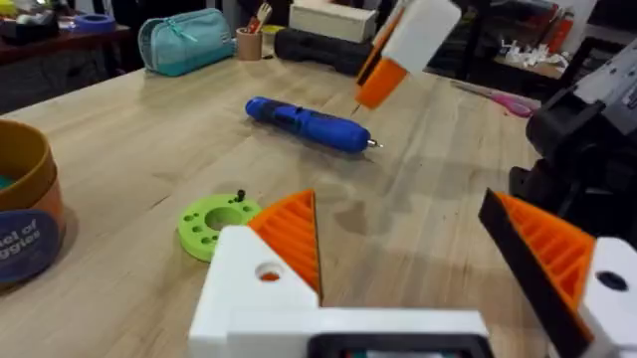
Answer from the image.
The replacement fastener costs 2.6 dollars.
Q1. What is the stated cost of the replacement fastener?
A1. The replacement fastener costs 2.6 dollars.

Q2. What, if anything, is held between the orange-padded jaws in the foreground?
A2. Nothing

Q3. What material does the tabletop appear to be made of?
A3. Wood

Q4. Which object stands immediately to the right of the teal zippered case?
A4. A small cup holding utensils or tools

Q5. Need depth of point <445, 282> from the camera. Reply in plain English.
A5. The distance between the lens and point <445, 282> is 36.6cm.

